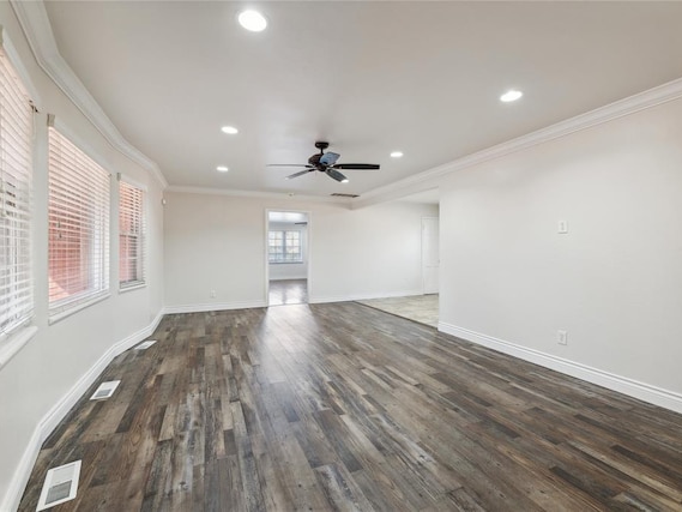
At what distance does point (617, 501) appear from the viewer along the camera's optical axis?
4.85 feet

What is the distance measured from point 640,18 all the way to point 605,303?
7.27 ft

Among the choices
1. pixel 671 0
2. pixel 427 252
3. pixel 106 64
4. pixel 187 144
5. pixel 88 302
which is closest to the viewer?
pixel 671 0

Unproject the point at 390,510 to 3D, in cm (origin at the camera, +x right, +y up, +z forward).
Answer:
(24, -123, 143)

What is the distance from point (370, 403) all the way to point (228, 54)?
2729 mm

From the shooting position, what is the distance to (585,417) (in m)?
2.22

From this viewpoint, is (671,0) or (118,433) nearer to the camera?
(671,0)

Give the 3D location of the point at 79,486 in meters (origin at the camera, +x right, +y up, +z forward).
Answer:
(-1.38, -1.22, 1.58)

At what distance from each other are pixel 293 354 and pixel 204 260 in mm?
3493

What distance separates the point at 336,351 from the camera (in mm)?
3668

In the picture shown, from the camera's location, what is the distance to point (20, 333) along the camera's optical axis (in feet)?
5.53

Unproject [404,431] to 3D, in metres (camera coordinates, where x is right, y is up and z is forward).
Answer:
(0.44, -1.22, 2.07)

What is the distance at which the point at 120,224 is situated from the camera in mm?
3661

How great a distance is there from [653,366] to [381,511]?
8.59 ft

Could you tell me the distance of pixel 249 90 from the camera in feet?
7.61

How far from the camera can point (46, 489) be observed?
1544 millimetres

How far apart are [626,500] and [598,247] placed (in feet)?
6.82

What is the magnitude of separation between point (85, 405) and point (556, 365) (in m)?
4.35

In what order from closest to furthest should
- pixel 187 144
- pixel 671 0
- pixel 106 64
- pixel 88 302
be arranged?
pixel 671 0
pixel 106 64
pixel 88 302
pixel 187 144

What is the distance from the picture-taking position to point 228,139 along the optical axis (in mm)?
3356

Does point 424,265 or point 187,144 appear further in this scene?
point 424,265

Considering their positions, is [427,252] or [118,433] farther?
[427,252]

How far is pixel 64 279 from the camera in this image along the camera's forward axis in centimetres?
235
